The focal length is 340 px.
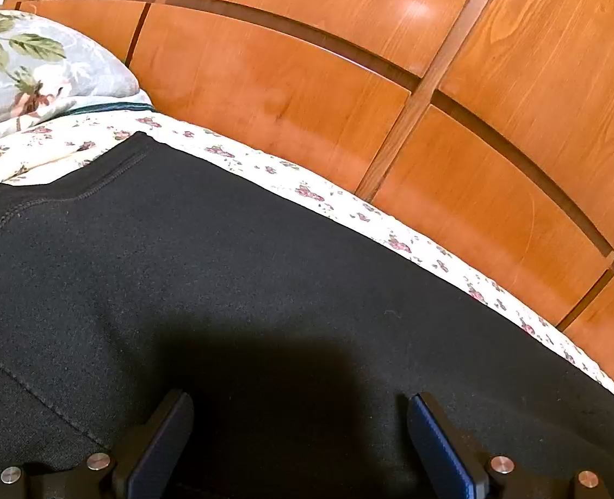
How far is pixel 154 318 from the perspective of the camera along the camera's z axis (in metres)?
0.129

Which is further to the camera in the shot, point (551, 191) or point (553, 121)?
point (551, 191)

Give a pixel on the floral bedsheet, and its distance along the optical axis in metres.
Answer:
[335,200], 0.335 metres

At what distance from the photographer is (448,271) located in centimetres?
33.4

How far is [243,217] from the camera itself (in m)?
0.208

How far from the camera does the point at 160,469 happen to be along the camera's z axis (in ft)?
0.234

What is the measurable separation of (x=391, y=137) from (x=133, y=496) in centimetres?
40.4

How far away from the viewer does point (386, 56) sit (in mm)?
337

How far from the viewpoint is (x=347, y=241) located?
23.7 cm

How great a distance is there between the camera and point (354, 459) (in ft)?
0.378

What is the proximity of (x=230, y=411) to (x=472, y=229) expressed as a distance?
394mm

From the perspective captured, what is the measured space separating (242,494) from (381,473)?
6.0cm

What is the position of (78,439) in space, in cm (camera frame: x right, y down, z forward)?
(-7.5, 5.8, 7.6)

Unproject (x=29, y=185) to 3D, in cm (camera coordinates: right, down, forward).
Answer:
(-16.5, -4.7, 14.8)

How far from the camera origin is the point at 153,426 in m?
0.080

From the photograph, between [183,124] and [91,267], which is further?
[183,124]

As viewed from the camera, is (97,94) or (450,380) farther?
(97,94)

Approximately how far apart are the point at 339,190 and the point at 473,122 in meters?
0.189

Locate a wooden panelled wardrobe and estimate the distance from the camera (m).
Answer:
[417, 59], 0.330 m
